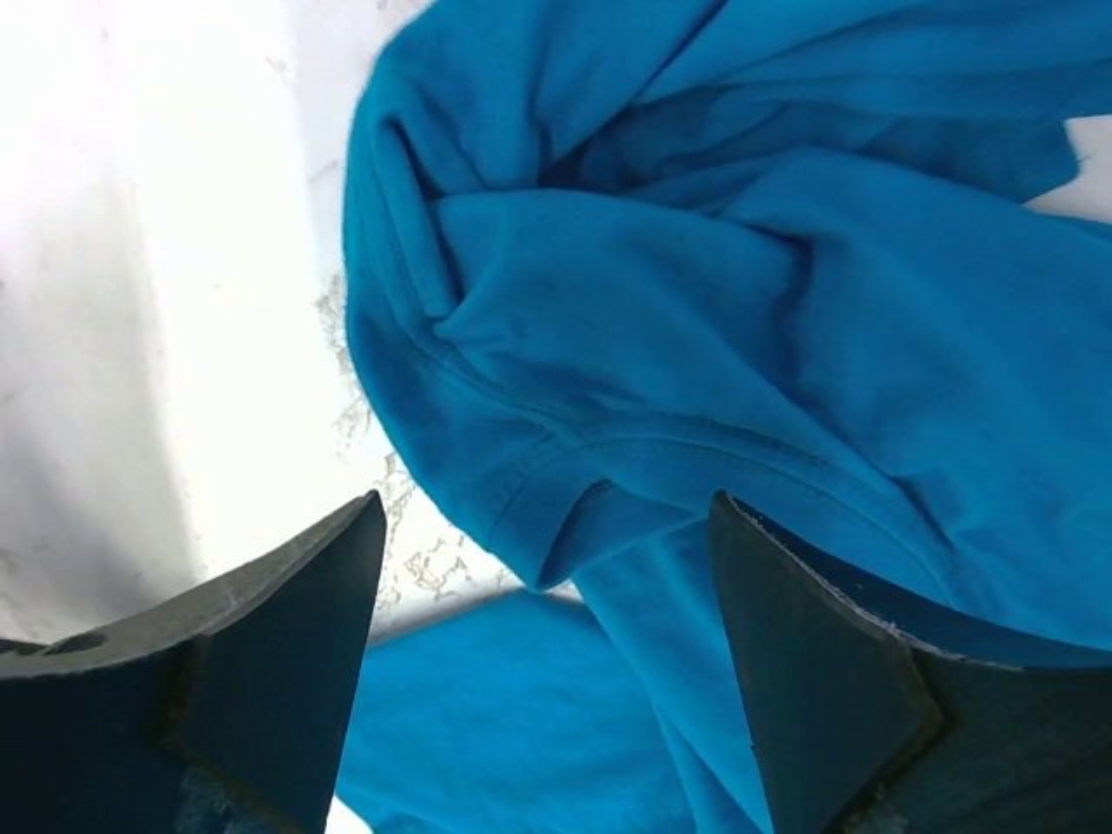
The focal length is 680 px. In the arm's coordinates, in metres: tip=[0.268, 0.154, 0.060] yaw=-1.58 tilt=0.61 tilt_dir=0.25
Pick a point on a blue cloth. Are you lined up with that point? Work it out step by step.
Blue cloth: at (678, 252)
Going straight down, the gripper lands at: (559, 481)
Error right in the picture ≈ 0.026 m
Error up in the picture ≈ 0.055 m
Picture right, in the arm's axes = (cos(yaw), sin(yaw)) = (cos(-1.58), sin(-1.58)) = (-0.009, -1.000)
Picture up, in the arm's axes = (-sin(yaw), cos(yaw)) = (1.000, -0.009)
Move = error right × picture right + error up × picture up = 0.026 × (-0.009, -1.000) + 0.055 × (1.000, -0.009) = (0.055, -0.026) m
Goal = tip + move = (0.268, 0.154) + (0.055, -0.026) = (0.323, 0.128) m
Length of the move = √(0.055² + (-0.026)²) = 0.061 m
Lined up (within 0.02 m)? 0.061 ≥ 0.02, so no
